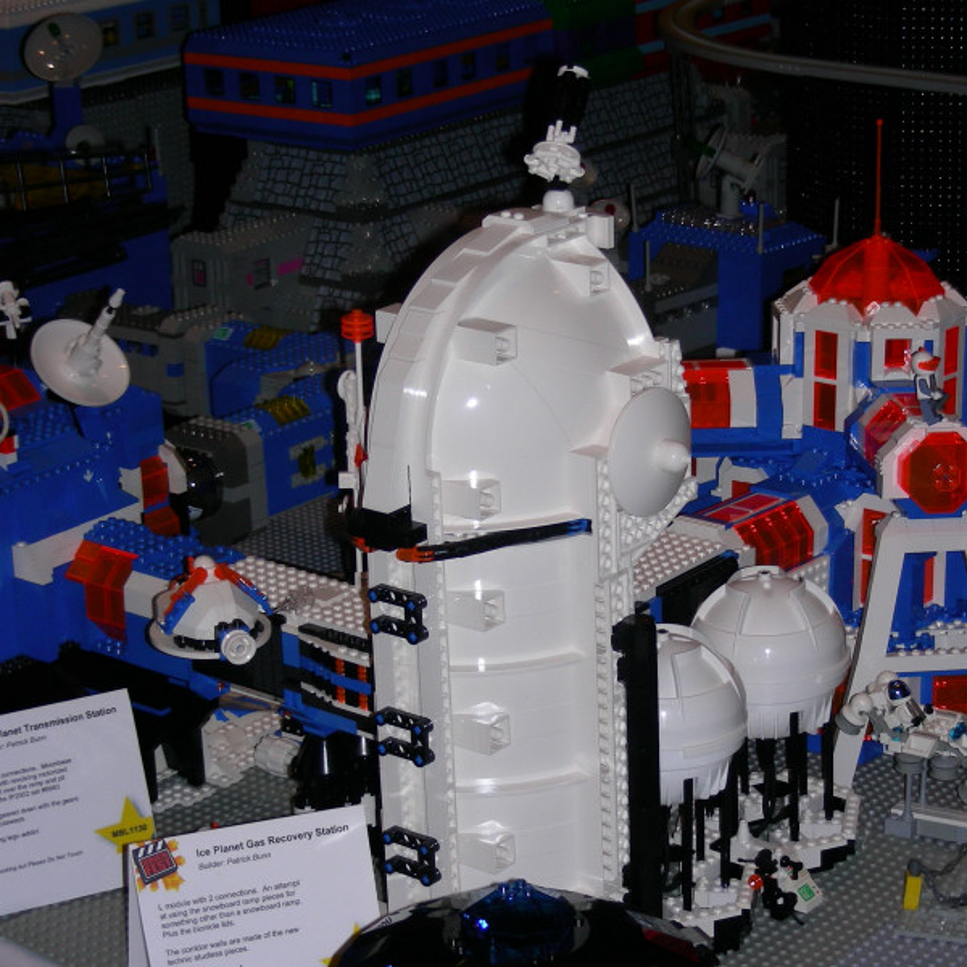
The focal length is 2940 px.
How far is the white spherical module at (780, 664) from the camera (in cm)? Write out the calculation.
Edges: (736, 572), (817, 731)
Real span ≈ 10.0 cm
Span in the image = √((817 − 736)² + (731 − 572)²) = 178 px
Depth = focal length × real span / span in the image = 2940 × 10.0 / 178 = 165.2 cm
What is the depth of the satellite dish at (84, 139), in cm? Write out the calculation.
Edges: (64, 141), (105, 140)
Real span ≈ 3.3 cm
Span in the image = √((105 − 64)² + (141 − 140)²) = 41 px
Depth = focal length × real span / span in the image = 2940 × 3.3 / 41 = 236.6 cm
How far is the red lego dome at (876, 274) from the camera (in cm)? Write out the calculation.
Edges: (808, 284), (941, 283)
Real span ≈ 8.3 cm
Span in the image = √((941 − 808)² + (284 − 283)²) = 133 px
Depth = focal length × real span / span in the image = 2940 × 8.3 / 133 = 183.5 cm
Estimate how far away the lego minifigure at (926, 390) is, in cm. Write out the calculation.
Edges: (921, 347), (935, 423)
Real span ≈ 4.3 cm
Span in the image = √((935 − 921)² + (423 − 347)²) = 77 px
Depth = focal length × real span / span in the image = 2940 × 4.3 / 77 = 164.2 cm
